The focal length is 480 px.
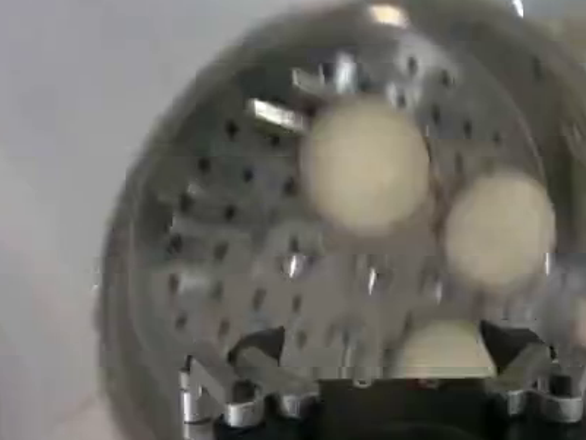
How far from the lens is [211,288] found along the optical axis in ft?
0.944

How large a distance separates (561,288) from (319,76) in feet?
0.703

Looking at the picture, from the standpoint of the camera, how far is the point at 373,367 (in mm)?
319

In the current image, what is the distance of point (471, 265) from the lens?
0.263 meters

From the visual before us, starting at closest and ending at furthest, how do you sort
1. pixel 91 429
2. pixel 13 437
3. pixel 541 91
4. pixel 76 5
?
pixel 91 429, pixel 541 91, pixel 76 5, pixel 13 437

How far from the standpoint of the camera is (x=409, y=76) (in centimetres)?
28.7

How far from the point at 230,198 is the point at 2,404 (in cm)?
29.1

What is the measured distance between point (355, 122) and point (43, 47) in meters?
0.263

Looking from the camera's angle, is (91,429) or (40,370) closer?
(91,429)

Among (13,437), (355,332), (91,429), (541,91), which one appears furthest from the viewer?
(13,437)

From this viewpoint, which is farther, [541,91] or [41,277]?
[41,277]

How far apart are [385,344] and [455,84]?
177 mm

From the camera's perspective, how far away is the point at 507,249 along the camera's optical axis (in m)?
0.249

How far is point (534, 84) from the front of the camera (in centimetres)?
25.9

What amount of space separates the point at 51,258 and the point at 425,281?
0.966ft

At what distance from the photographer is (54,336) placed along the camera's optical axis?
0.418 m

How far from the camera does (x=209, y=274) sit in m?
0.286

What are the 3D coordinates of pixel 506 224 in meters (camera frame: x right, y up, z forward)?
(0.117, -0.002, 0.248)

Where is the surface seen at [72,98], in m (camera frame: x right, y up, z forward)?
(-0.166, 0.092, 0.390)

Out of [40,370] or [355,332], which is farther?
[40,370]

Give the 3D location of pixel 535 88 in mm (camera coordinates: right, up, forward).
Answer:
(142, 77, 262)

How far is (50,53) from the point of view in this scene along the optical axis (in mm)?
382
